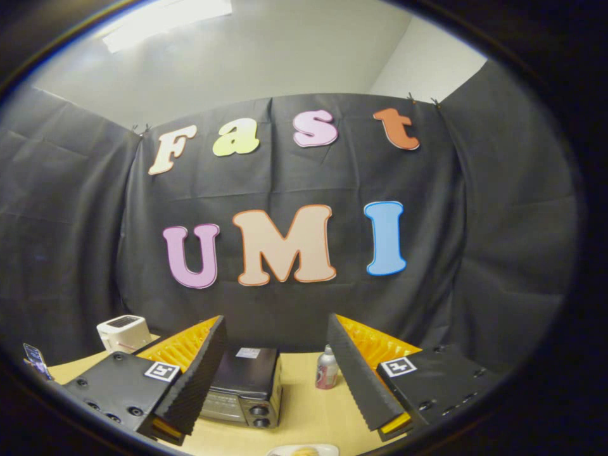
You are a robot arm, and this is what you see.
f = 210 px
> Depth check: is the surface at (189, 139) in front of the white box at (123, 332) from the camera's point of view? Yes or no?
no
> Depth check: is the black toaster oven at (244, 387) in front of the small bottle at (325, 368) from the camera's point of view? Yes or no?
yes
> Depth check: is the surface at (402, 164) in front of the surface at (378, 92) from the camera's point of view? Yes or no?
yes
